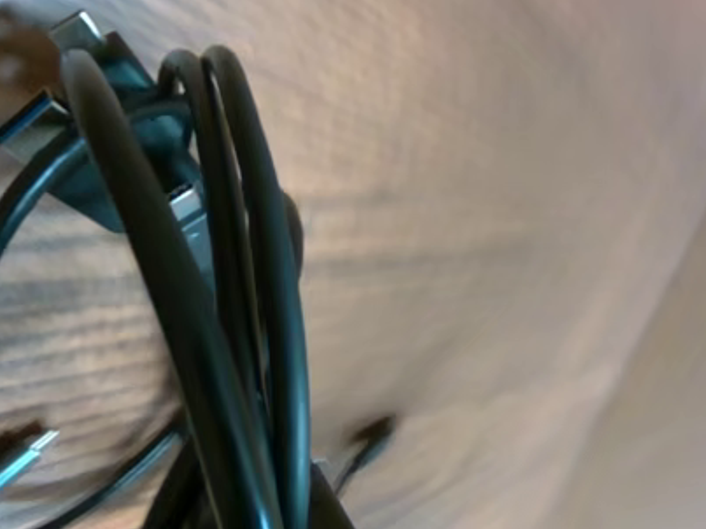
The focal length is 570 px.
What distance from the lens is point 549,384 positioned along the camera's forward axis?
0.544 meters

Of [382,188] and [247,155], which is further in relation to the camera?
[382,188]

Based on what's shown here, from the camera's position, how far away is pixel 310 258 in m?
0.199

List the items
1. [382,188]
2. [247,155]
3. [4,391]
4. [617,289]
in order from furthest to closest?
[617,289], [382,188], [4,391], [247,155]

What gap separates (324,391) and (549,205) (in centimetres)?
19.6

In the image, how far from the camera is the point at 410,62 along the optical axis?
20.0cm

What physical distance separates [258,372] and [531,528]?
33.03 inches

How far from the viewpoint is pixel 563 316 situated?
48.6cm

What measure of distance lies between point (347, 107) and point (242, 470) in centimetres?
14.6

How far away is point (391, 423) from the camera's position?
309 mm

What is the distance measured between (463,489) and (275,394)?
1.448 feet

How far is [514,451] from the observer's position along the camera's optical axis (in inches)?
21.36

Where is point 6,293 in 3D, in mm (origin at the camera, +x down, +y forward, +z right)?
(6, 119, -78)

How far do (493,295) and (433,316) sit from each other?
6.7 cm

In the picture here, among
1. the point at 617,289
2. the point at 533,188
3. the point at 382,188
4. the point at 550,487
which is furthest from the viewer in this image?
the point at 550,487

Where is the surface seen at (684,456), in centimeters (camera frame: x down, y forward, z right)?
(26.5, 82.6, 45.2)

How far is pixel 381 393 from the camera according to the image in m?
0.284

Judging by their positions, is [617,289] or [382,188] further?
[617,289]

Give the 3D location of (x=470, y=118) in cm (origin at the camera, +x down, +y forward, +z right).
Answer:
(-6.1, 24.7, 4.8)

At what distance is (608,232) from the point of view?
48.8 cm

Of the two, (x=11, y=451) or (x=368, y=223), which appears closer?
(x=11, y=451)

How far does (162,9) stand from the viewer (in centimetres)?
12.4

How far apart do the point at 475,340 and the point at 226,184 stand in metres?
0.301
